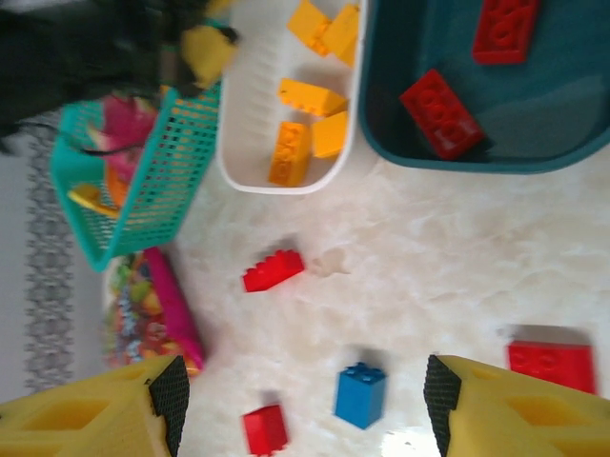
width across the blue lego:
3.9 centimeters
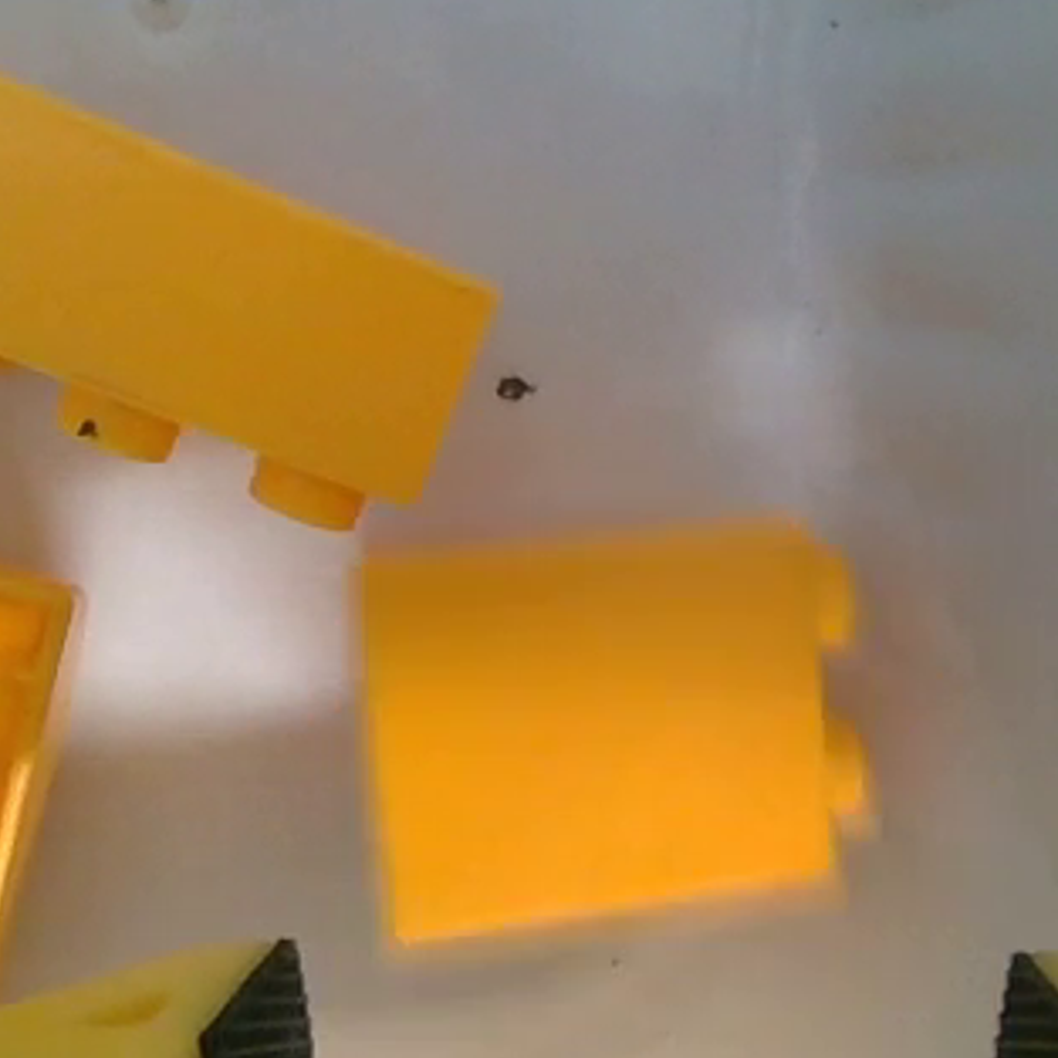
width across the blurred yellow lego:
4.1 centimeters
